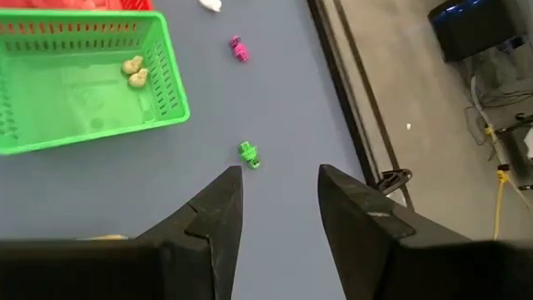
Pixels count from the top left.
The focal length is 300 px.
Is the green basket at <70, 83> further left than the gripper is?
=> yep
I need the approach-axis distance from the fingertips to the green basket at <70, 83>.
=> 19.5 cm or so.
